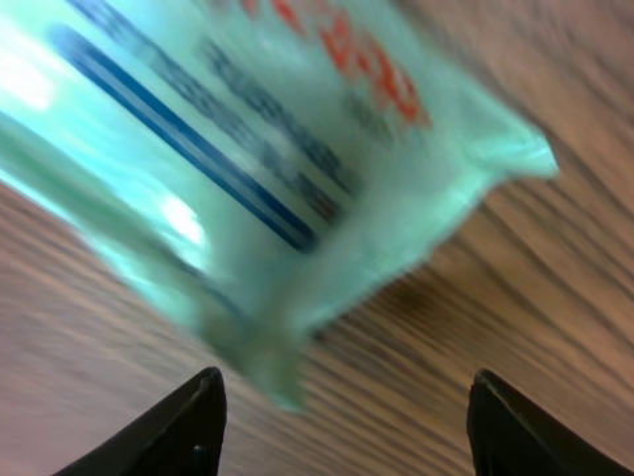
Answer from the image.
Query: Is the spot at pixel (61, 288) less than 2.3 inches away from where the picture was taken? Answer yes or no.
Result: no
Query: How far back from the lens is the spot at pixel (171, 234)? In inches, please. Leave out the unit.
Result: 4.0
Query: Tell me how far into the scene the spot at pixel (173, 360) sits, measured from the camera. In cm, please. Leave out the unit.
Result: 11.4
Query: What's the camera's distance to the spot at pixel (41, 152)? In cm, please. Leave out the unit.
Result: 9.7
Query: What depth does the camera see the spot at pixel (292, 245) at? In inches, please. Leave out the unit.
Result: 4.0
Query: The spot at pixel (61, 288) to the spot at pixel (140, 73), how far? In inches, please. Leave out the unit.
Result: 2.2
